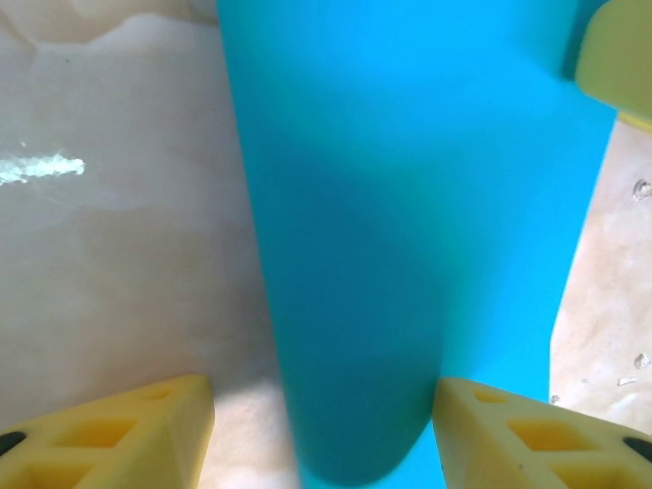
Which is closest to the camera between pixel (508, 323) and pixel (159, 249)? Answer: Pixel (159, 249).
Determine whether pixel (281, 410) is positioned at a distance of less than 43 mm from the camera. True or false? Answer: False.
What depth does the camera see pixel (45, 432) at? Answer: 64 mm.
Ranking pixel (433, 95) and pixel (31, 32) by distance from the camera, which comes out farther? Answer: Pixel (433, 95).
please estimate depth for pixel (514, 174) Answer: 107 mm.
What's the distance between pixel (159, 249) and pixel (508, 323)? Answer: 102 mm.
